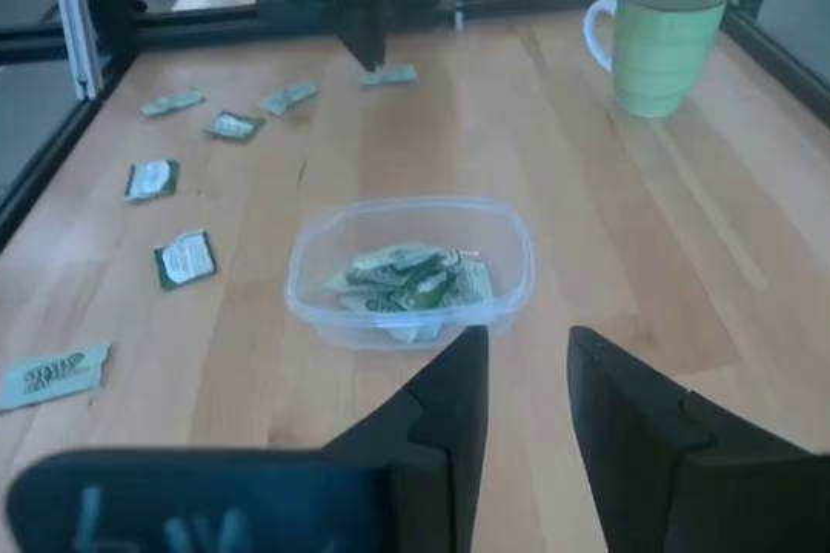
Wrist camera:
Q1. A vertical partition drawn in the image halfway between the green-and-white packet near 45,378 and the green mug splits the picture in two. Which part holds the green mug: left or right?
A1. Right

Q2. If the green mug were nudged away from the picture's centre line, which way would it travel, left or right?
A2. Right

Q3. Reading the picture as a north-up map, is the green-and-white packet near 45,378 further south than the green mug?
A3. Yes

